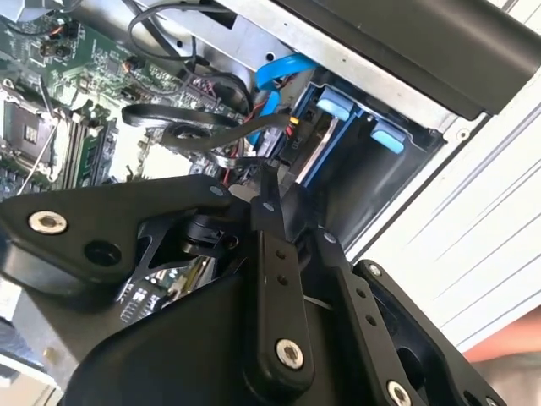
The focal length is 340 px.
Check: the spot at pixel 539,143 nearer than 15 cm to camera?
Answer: No.
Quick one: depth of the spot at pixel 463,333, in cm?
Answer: The spot at pixel 463,333 appears at a camera distance of 41.9 cm.
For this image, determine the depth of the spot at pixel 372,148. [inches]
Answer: The spot at pixel 372,148 lies at roughly 10.0 in from the camera.
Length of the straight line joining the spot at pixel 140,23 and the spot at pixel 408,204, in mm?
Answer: Going straight from the spot at pixel 140,23 to the spot at pixel 408,204 covers 285 mm.
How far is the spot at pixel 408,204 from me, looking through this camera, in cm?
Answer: Along the camera's viewing axis, the spot at pixel 408,204 is 17.0 cm out.
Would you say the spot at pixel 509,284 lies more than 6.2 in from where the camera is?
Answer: Yes.
